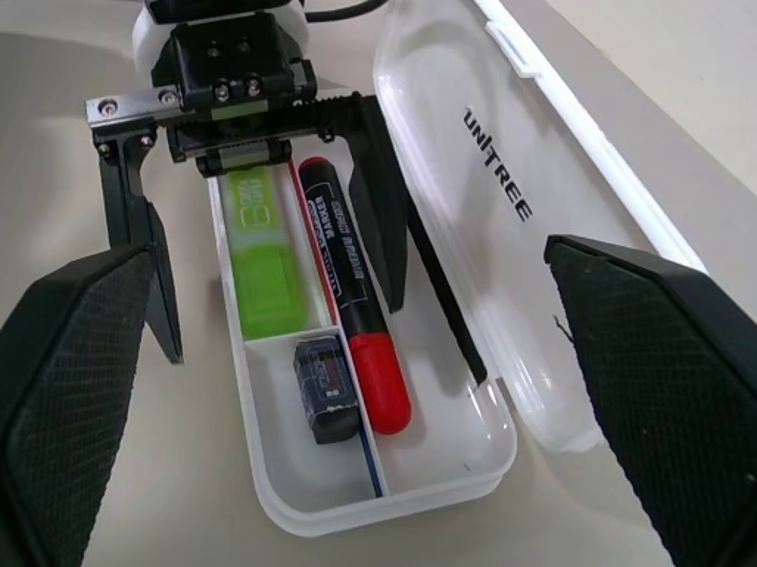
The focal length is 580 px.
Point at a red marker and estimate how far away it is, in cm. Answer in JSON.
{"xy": [351, 287], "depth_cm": 21.7}
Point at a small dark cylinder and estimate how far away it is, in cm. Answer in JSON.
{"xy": [326, 388], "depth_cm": 19.2}
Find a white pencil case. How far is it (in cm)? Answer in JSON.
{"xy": [427, 491], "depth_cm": 17.5}
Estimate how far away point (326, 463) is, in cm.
19.0
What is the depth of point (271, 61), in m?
0.165
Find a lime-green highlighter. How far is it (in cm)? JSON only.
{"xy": [262, 249], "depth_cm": 22.9}
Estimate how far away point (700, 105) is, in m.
0.324
